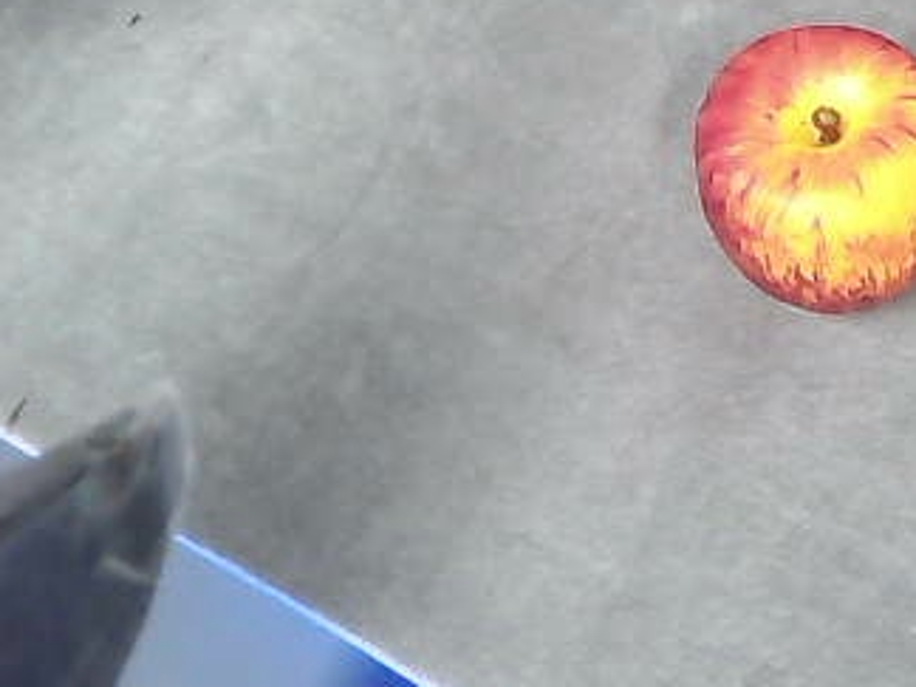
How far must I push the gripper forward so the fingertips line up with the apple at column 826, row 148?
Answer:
approx. 18.6 centimetres
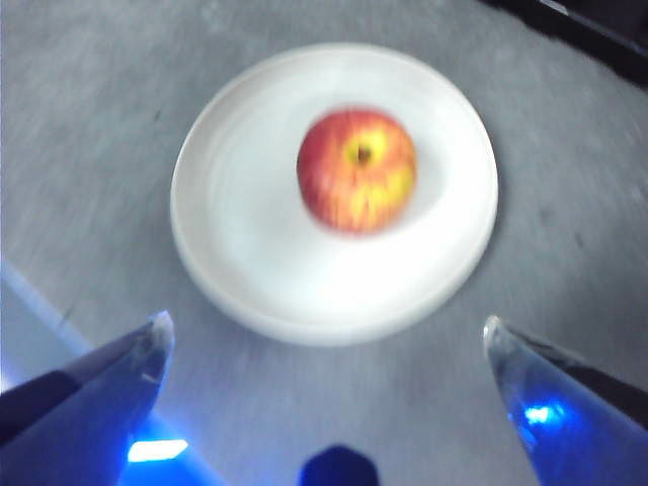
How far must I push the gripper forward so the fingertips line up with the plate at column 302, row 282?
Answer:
approx. 14.5 centimetres
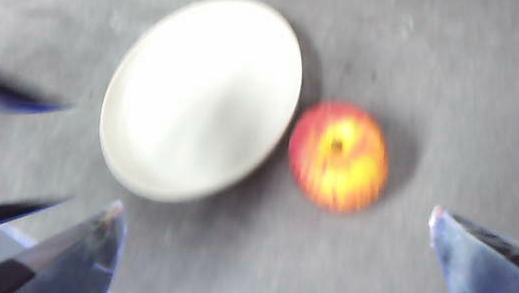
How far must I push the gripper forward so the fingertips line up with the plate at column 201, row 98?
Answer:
approx. 30.3 centimetres
